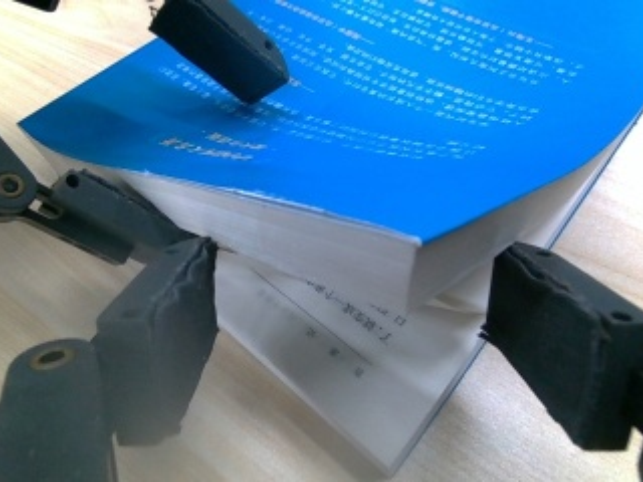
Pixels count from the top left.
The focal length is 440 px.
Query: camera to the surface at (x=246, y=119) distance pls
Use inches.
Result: 5.6 in
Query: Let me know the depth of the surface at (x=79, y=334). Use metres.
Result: 0.140 m
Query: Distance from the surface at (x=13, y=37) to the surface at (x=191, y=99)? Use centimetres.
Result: 15.4 cm
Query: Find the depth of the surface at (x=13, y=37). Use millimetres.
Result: 233 mm
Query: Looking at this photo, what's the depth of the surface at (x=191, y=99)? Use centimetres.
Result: 15.9 cm
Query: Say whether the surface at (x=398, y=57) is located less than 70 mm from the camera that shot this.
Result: no
